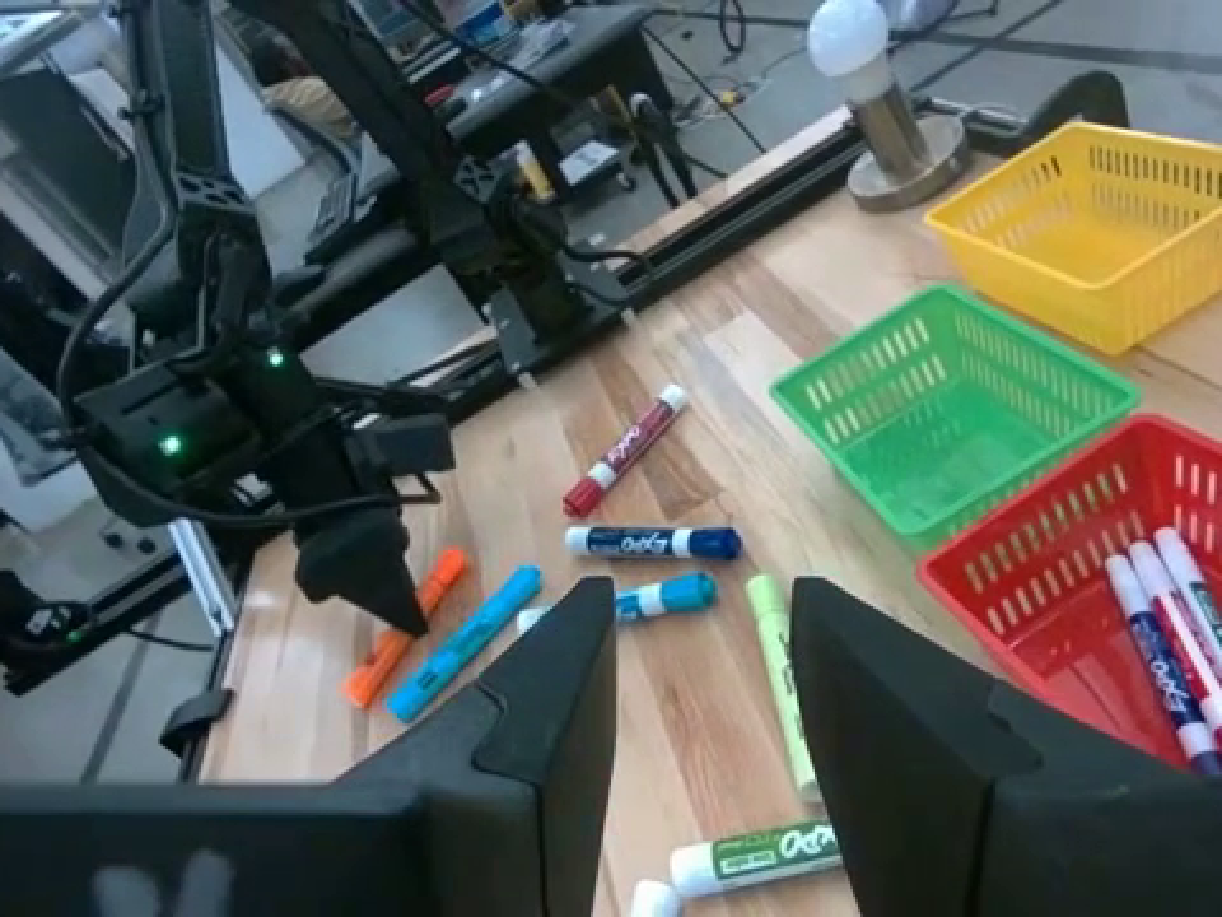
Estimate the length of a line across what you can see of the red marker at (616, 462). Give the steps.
True span ~ 12.3 cm
Opposite edges: (569, 513), (684, 389)
Apparent span = sqrt((684 - 569)**2 + (513 - 389)**2) = 169 px
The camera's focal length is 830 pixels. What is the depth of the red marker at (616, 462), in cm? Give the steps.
Distance = focal length * true span / apparent span = 830 * 12.3 / 169 = 60.4 cm
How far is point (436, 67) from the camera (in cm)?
132.7
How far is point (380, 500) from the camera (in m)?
0.498
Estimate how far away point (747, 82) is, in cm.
355.1
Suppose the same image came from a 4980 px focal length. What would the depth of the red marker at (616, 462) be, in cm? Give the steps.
Distance = focal length * true span / apparent span = 4980 * 12.3 / 169 = 362.4 cm
